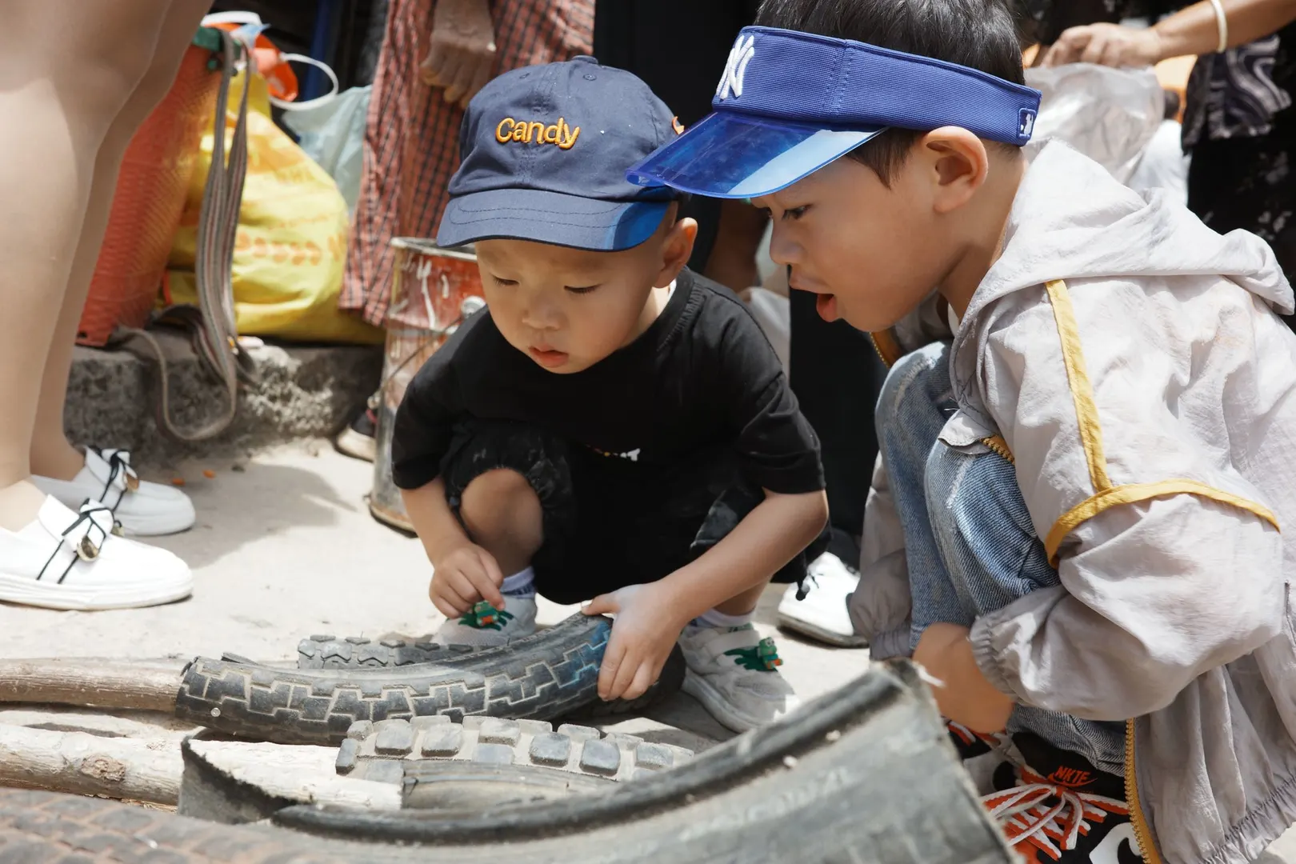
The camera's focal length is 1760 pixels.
required jaw opening for the white sneaker with frog patch at (735, 675): 7 centimeters
farther of the blue ny visor cap at (825, 113) and the white sneaker with frog patch at (735, 675): The white sneaker with frog patch
depth order the white sneaker at (123, 495) vs the yellow plastic bag - farther: The yellow plastic bag
the blue ny visor cap at (825, 113) long side: 26 centimeters
